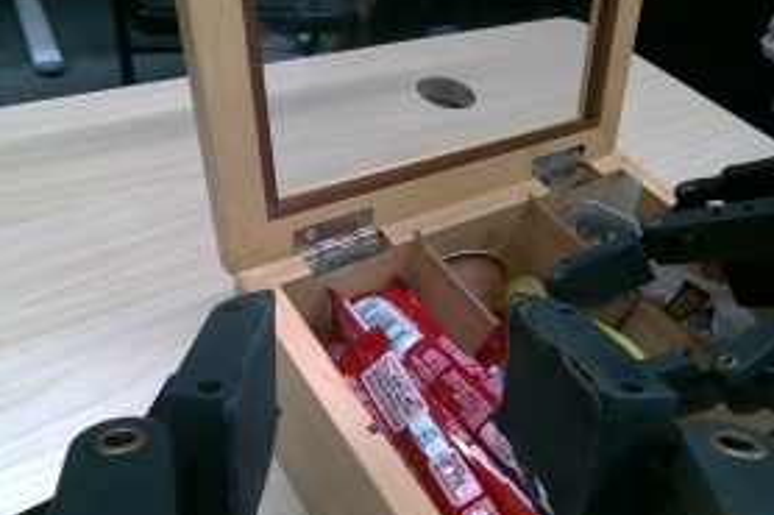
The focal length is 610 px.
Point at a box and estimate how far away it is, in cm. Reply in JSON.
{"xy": [349, 165], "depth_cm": 24.6}
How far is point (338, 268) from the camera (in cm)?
24.2
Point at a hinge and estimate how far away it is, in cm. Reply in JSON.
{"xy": [335, 243], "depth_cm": 24.7}
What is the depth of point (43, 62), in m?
1.485
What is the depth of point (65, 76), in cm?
151.2
